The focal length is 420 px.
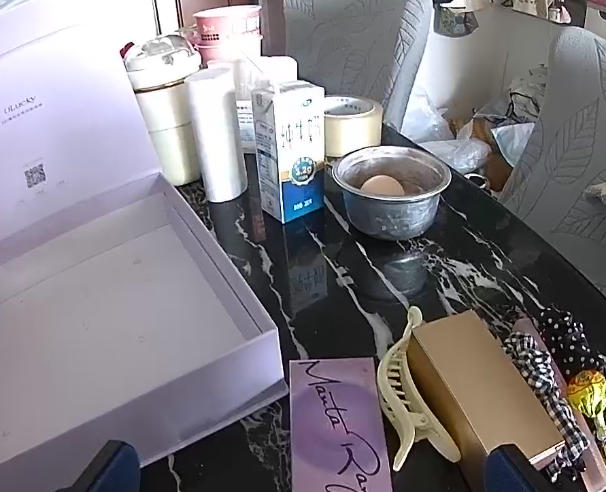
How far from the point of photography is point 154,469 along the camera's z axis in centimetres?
20.0

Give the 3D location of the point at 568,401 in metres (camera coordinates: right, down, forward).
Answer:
(0.159, 0.085, 0.198)

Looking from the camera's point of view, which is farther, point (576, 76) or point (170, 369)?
point (576, 76)

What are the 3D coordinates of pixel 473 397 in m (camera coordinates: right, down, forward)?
(0.088, 0.074, 0.189)

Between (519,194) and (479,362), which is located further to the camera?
(519,194)

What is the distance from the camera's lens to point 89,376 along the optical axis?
251 millimetres

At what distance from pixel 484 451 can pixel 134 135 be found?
0.367 metres

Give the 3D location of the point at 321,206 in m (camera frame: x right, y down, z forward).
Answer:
(0.017, -0.038, 0.395)

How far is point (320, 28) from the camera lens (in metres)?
0.783

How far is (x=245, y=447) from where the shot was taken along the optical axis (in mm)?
212

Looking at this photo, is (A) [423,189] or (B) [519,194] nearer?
(A) [423,189]

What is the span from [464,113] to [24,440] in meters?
2.434

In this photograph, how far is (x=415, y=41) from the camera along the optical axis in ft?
1.780

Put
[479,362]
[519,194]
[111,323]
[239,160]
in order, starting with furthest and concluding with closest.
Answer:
[519,194] → [239,160] → [111,323] → [479,362]

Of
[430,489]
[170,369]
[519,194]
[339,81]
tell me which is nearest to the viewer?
[430,489]

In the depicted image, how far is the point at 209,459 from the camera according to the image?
0.206m

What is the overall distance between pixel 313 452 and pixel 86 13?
1.569 feet

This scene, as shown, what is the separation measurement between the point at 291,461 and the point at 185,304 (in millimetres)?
153

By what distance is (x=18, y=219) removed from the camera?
12.00 inches

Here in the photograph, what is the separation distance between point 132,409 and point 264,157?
0.242 metres

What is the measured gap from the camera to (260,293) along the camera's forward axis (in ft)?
1.018

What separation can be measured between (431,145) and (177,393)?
6.211ft

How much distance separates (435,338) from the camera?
22.2 cm
